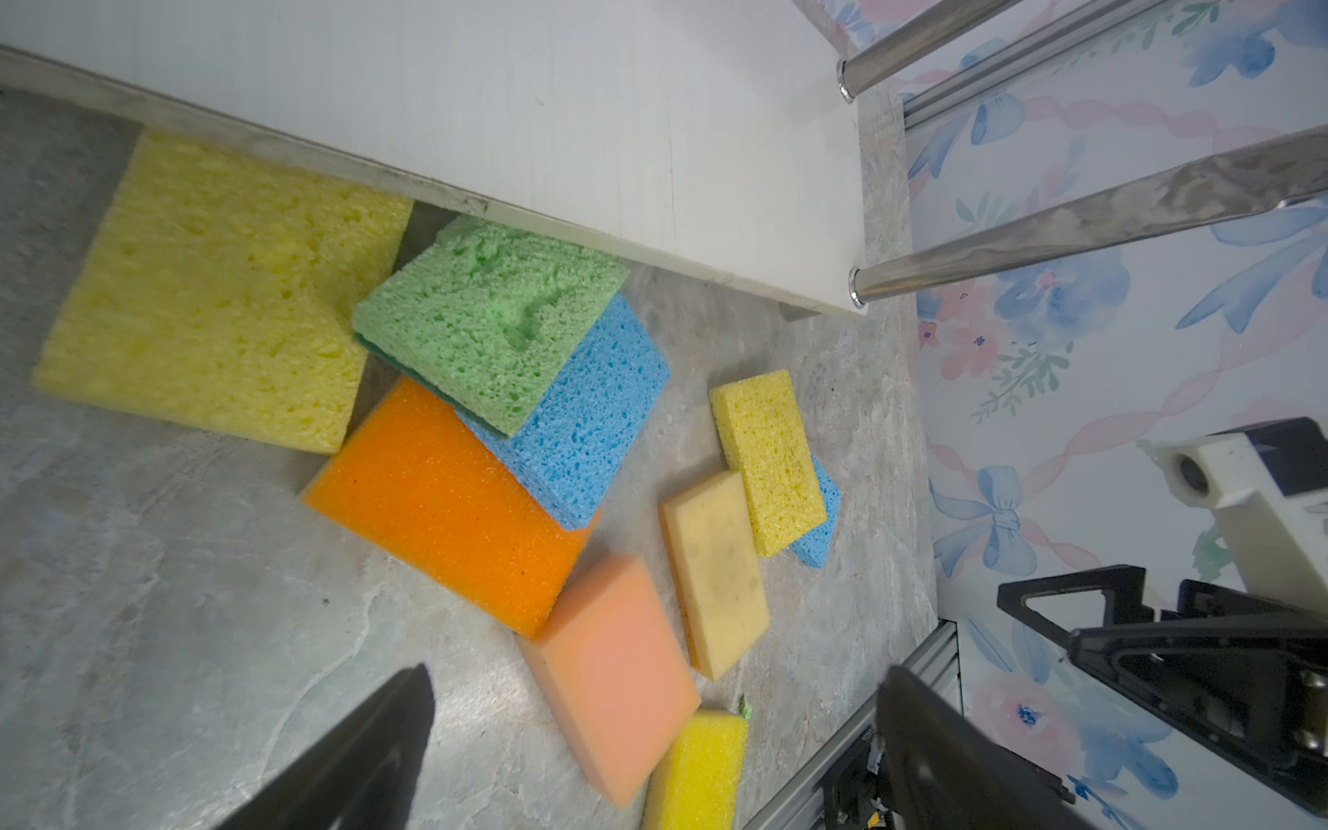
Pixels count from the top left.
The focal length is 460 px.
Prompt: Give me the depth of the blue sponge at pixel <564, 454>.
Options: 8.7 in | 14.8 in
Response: 8.7 in

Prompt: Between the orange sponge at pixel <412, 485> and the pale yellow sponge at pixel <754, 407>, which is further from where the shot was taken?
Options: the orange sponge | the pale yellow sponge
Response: the pale yellow sponge

